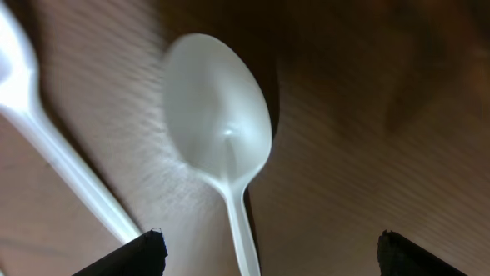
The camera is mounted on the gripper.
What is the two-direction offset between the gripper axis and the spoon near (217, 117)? 19 millimeters to the left, then 37 millimeters up
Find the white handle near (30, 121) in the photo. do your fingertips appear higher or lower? lower
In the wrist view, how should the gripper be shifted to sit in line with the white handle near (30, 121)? 94 millimeters to the left, then 36 millimeters up
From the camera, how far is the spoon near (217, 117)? 107 millimeters
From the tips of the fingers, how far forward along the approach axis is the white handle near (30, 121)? 30 millimeters
